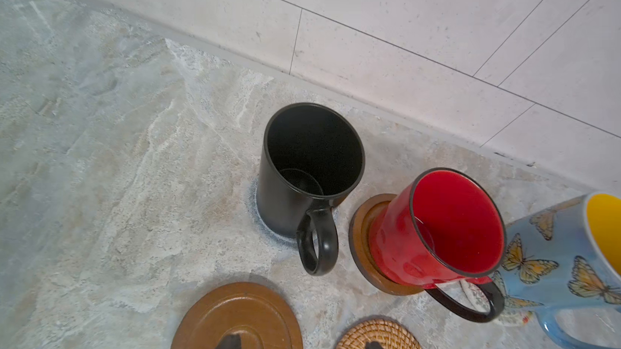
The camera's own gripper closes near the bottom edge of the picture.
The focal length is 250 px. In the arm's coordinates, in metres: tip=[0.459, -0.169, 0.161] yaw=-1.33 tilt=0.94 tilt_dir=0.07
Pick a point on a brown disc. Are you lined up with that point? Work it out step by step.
Brown disc: pixel (244, 309)
Spot straight below the gripper: (262, 340)
Error right in the picture ≈ -0.017 m
Error up in the picture ≈ 0.024 m
Picture right, in the arm's axes = (cos(yaw), sin(yaw)) = (cos(-1.33), sin(-1.33)) = (0.238, -0.971)
Picture up, in the arm's axes = (-sin(yaw), cos(yaw)) = (0.971, 0.238)
Move = error right · picture right + error up · picture up = -0.017 · (0.238, -0.971) + 0.024 · (0.971, 0.238) = (0.019, 0.022) m
New position = tip + move = (0.459, -0.169) + (0.019, 0.022) = (0.478, -0.147) m
Distance to move = √(0.019² + 0.022²) = 0.029 m
Lined up (within 0.02 m)? 0.029 ≥ 0.02, so no
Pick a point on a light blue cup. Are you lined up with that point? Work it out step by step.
Light blue cup: pixel (587, 255)
Spot straight below the gripper: (262, 340)
Error right in the picture ≈ 0.233 m
Error up in the picture ≈ 0.053 m
Picture right, in the arm's axes = (cos(yaw), sin(yaw)) = (cos(-1.33), sin(-1.33)) = (0.238, -0.971)
Picture up, in the arm's axes = (-sin(yaw), cos(yaw)) = (0.971, 0.238)
Move = error right · picture right + error up · picture up = 0.233 · (0.238, -0.971) + 0.053 · (0.971, 0.238) = (0.107, -0.214) m
New position = tip + move = (0.459, -0.169) + (0.107, -0.214) = (0.566, -0.383) m
Distance to move = √(0.107² + (-0.214)²) = 0.239 m
Lined up (within 0.02 m)? 0.239 ≥ 0.02, so no
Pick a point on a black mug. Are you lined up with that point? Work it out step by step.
Black mug: pixel (309, 132)
Spot straight below the gripper: (262, 340)
Error right in the picture ≈ 0.027 m
Error up in the picture ≈ 0.160 m
Picture right, in the arm's axes = (cos(yaw), sin(yaw)) = (cos(-1.33), sin(-1.33)) = (0.238, -0.971)
Picture up, in the arm's axes = (-sin(yaw), cos(yaw)) = (0.971, 0.238)
Move = error right · picture right + error up · picture up = 0.027 · (0.238, -0.971) + 0.160 · (0.971, 0.238) = (0.162, 0.012) m
New position = tip + move = (0.459, -0.169) + (0.162, 0.012) = (0.621, -0.157) m
Distance to move = √(0.162² + 0.012²) = 0.162 m
Lined up (within 0.02 m)? 0.162 ≥ 0.02, so no
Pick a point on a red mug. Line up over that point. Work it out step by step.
Red mug: pixel (436, 237)
Spot straight below the gripper: (262, 340)
Error right in the picture ≈ 0.184 m
Error up in the picture ≈ 0.093 m
Picture right, in the arm's axes = (cos(yaw), sin(yaw)) = (cos(-1.33), sin(-1.33)) = (0.238, -0.971)
Picture up, in the arm's axes = (-sin(yaw), cos(yaw)) = (0.971, 0.238)
Move = error right · picture right + error up · picture up = 0.184 · (0.238, -0.971) + 0.093 · (0.971, 0.238) = (0.134, -0.157) m
New position = tip + move = (0.459, -0.169) + (0.134, -0.157) = (0.593, -0.326) m
Distance to move = √(0.134² + (-0.157)²) = 0.206 m
Lined up already (within 0.02 m)? 0.206 ≥ 0.02, so no
